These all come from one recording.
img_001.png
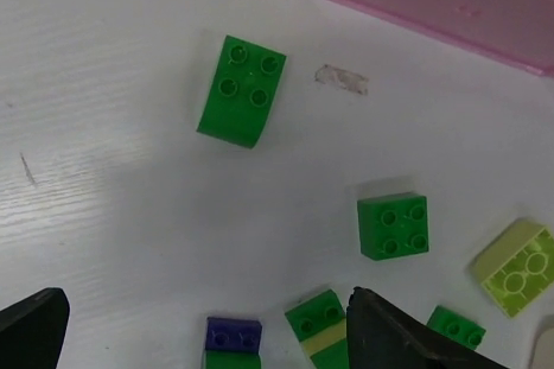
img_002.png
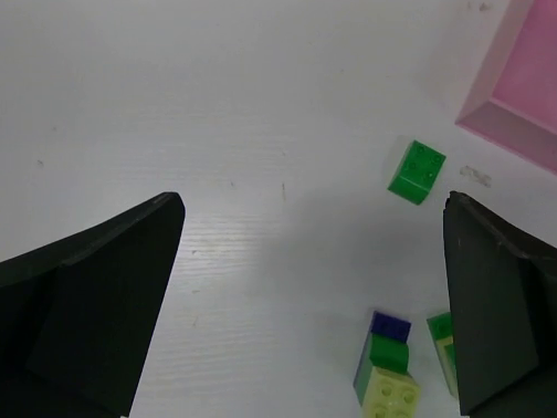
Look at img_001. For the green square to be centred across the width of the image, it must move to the left.
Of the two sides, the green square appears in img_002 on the right.
